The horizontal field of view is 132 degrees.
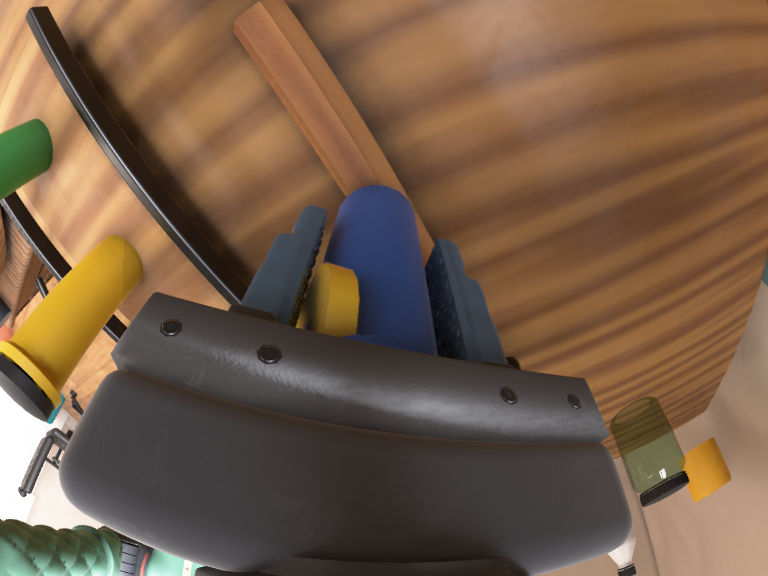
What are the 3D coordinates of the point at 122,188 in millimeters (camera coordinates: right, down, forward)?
(-169, -64, 161)

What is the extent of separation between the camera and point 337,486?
1.66 inches

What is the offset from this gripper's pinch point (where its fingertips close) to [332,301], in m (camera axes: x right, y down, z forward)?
(-0.010, 0.025, -0.069)

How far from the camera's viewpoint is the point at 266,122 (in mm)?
175

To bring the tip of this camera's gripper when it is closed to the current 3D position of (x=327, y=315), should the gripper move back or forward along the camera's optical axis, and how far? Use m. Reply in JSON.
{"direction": "back", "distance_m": 0.072}

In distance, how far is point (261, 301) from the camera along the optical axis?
85mm

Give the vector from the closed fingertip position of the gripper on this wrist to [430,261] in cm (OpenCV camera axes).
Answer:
(2.4, 0.9, 0.1)

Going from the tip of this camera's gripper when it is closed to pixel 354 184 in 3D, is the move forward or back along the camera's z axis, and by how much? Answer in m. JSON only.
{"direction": "forward", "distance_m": 0.022}

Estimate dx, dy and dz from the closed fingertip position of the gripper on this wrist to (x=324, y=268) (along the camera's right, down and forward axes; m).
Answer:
(-0.015, 0.016, -0.053)

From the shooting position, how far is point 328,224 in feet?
0.71

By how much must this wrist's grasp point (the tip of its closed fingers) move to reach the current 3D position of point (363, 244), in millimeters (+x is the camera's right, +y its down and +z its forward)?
(-5, 6, -32)

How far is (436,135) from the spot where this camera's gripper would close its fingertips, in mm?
82

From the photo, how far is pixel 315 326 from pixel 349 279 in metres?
0.02

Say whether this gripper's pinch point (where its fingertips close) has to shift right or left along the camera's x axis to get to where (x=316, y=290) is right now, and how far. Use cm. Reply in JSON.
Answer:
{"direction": "left", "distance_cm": 1.8}

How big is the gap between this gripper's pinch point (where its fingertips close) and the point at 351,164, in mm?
48

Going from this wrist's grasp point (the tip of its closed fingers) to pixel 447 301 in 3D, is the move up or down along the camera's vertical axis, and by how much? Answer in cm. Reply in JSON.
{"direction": "down", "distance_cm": 2.6}

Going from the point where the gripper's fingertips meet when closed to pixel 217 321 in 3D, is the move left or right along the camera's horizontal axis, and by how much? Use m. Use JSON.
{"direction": "left", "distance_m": 0.030}

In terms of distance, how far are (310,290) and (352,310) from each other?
0.03 metres

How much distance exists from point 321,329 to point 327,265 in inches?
0.88

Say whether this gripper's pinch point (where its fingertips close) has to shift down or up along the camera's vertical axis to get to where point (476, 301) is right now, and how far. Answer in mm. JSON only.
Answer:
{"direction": "down", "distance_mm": 26}
